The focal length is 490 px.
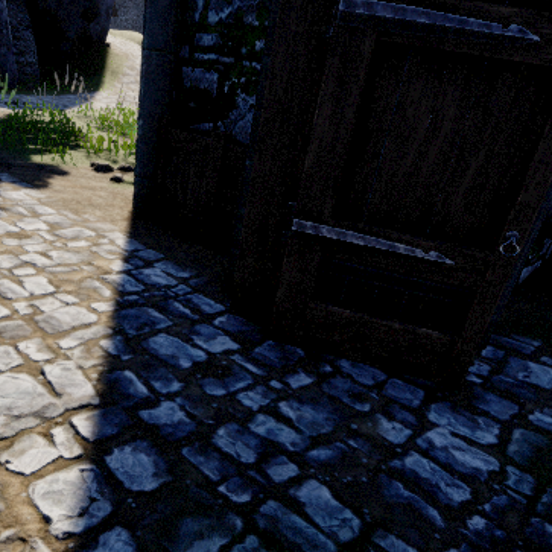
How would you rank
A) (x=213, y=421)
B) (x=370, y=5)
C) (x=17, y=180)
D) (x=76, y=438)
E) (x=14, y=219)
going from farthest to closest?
(x=17, y=180) > (x=14, y=219) > (x=370, y=5) > (x=213, y=421) > (x=76, y=438)

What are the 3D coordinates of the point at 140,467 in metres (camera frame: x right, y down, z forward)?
(-0.63, 0.89, 2.11)

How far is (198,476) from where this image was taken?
2137 mm

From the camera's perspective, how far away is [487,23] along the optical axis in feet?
8.92

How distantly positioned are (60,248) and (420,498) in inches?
147

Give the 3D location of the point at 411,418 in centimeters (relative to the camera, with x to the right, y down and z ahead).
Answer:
(81, 88, 295)

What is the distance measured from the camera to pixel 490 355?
151 inches

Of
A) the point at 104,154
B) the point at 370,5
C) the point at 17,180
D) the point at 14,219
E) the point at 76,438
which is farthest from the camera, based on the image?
the point at 104,154

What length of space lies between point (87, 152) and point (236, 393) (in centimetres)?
788

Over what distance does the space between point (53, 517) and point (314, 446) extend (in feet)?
4.32

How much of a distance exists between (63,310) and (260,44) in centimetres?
310

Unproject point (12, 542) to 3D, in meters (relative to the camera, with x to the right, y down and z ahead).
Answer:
(-0.98, 0.99, 1.63)

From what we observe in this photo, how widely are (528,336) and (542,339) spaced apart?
0.10m

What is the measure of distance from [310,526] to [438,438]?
113 centimetres

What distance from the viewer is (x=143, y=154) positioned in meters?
5.81

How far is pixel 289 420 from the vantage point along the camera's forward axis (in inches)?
106

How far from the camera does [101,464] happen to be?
208 cm

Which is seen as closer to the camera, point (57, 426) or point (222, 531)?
point (222, 531)

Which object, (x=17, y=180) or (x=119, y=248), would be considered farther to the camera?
(x=17, y=180)

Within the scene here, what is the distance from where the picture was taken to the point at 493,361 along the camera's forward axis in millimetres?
3761

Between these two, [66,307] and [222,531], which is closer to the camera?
[222,531]

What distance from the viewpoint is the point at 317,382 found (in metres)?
3.14

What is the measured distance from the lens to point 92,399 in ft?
8.21
